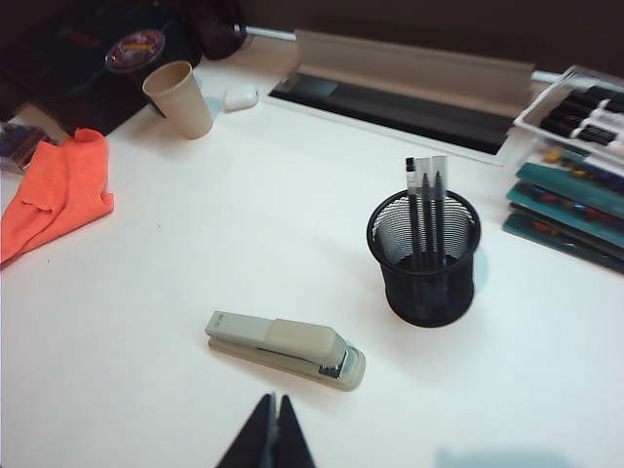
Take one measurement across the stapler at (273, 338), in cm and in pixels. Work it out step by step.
True span: about 16.0 cm
Endpoints: (210, 319), (364, 367)
Span in the image = sqrt((364 - 210)^2 + (367 - 319)^2) = 161 px
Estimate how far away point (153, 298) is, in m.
0.525
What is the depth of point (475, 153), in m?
0.530
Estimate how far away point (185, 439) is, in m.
0.411
